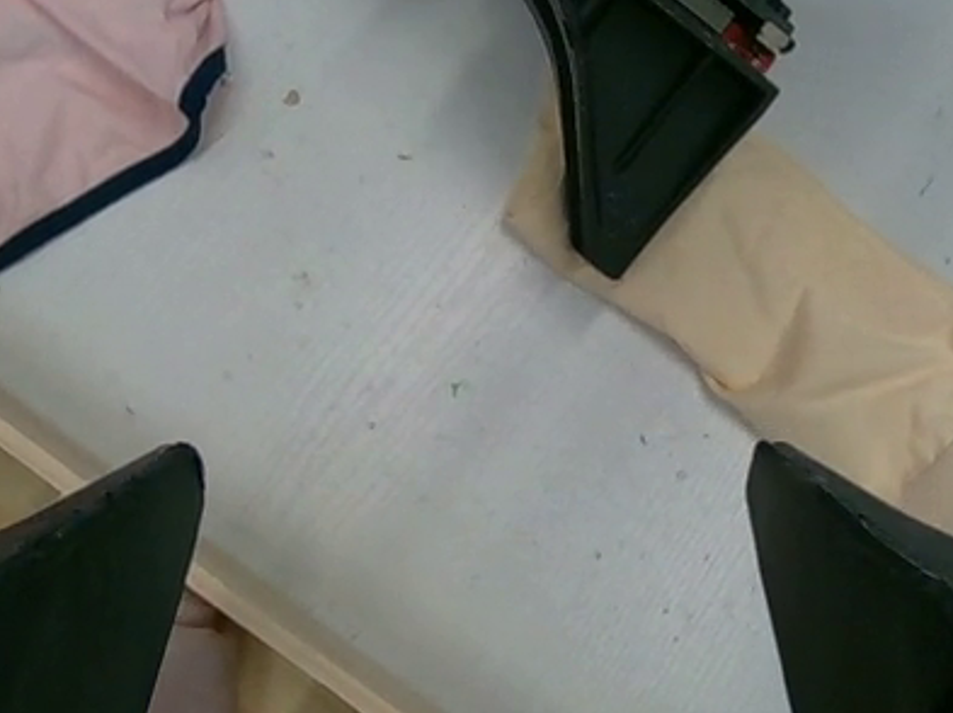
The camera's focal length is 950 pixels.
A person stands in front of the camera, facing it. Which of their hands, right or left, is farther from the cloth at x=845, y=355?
right
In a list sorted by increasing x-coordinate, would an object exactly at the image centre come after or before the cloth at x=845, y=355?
before
